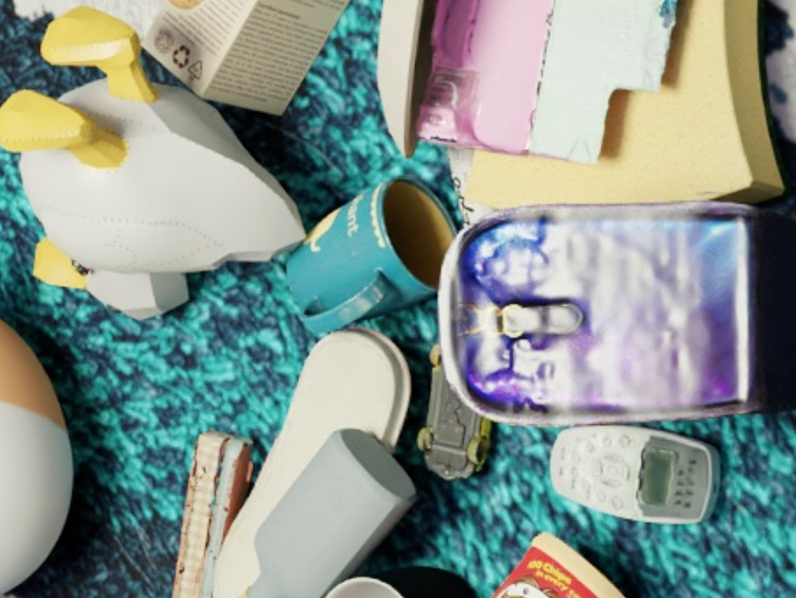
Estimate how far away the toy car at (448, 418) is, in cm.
111.3
